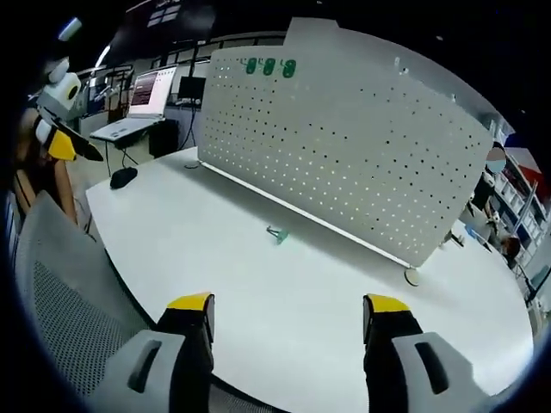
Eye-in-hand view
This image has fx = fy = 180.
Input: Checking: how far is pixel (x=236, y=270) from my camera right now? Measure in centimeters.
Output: 27.0 centimeters
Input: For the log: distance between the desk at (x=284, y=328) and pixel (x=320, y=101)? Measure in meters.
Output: 0.391 meters
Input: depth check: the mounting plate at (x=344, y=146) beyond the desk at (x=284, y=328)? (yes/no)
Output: yes
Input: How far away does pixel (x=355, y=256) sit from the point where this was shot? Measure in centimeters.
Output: 35.9 centimeters
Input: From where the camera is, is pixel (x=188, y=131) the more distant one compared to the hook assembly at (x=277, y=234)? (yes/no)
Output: yes
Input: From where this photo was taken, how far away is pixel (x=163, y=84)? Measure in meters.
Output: 0.485 meters
